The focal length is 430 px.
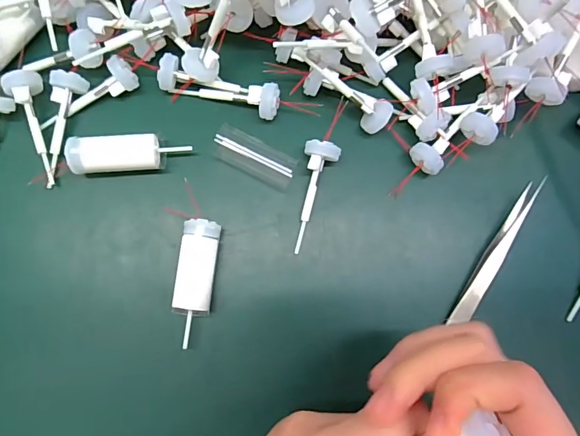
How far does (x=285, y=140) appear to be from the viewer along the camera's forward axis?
0.867 feet

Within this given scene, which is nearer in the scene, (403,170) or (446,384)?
(446,384)

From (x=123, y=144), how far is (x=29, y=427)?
16.7cm

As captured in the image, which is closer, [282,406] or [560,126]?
[282,406]

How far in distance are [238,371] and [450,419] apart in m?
0.14

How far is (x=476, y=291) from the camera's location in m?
0.25

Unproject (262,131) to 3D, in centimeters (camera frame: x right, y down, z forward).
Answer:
(-1.7, -5.3, 26.6)

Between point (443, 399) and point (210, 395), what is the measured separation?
0.14m

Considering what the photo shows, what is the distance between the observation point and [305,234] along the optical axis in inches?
10.09

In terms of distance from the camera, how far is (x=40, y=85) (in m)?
0.26

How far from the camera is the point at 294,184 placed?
260mm

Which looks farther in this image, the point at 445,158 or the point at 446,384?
the point at 445,158

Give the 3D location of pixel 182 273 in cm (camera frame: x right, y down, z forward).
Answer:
(-5.9, 3.0, 23.9)

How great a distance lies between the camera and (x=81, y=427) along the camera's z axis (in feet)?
0.80

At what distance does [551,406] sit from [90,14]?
0.29 metres

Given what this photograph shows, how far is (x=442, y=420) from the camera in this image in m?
0.14

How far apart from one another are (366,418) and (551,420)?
6.1 cm

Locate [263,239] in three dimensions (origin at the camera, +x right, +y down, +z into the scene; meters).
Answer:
(-0.016, 0.013, 0.257)

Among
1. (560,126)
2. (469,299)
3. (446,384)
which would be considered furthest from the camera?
(560,126)

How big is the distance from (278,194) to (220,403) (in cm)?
12.5

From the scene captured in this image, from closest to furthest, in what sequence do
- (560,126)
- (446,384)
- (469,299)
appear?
(446,384) → (469,299) → (560,126)

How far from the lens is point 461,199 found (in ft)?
0.88

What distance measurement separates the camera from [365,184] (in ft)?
0.87
